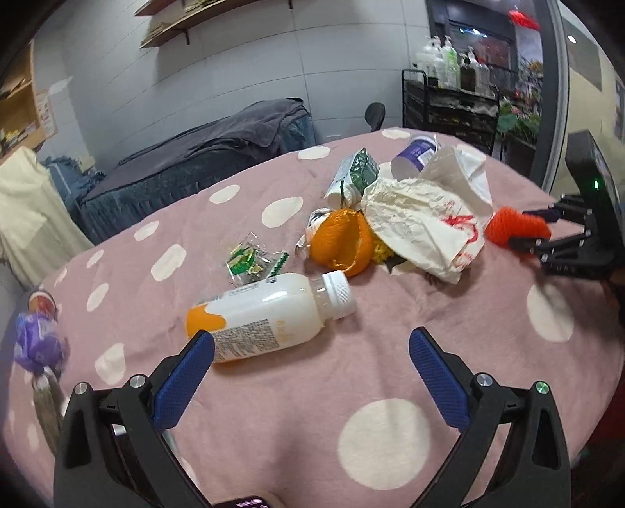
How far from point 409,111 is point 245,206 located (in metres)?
1.034

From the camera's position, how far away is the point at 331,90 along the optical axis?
42.44 inches

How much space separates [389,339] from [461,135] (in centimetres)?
96.0

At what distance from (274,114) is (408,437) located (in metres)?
1.018

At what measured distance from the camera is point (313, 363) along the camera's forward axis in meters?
0.185

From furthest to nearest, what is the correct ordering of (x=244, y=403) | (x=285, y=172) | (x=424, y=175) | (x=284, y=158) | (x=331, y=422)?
(x=284, y=158), (x=285, y=172), (x=424, y=175), (x=244, y=403), (x=331, y=422)

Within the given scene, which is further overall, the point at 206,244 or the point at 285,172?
the point at 285,172

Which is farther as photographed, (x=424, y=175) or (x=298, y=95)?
(x=298, y=95)

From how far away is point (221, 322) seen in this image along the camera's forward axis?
0.168m

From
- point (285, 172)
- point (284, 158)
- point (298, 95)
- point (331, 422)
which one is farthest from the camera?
point (298, 95)

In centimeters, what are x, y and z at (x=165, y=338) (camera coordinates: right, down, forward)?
(-16.9, 8.7, 22.7)

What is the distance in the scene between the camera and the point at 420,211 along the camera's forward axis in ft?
0.719

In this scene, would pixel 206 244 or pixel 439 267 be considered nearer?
pixel 439 267

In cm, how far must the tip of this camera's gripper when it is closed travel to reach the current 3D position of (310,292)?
5.0

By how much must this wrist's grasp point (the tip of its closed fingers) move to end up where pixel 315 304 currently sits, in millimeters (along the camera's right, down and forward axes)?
(2, -4, 46)

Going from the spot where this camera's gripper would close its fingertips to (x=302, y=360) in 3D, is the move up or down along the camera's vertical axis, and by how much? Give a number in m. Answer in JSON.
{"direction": "down", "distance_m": 0.046}

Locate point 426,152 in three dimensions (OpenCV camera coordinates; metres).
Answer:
(0.155, -0.151, 0.277)

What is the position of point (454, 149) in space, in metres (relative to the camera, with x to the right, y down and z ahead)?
(0.160, -0.127, 0.214)

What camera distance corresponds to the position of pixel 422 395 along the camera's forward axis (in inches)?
5.46

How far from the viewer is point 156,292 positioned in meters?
0.289

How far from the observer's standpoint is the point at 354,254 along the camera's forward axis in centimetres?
22.0

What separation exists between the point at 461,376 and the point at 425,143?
1.049ft

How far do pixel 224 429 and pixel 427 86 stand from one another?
1.050m

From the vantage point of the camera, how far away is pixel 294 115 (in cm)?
90.1

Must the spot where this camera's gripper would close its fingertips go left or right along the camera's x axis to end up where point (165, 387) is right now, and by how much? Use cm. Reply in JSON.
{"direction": "left", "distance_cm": 5.1}

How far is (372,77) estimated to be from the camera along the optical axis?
3.205ft

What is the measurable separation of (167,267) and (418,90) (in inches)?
41.06
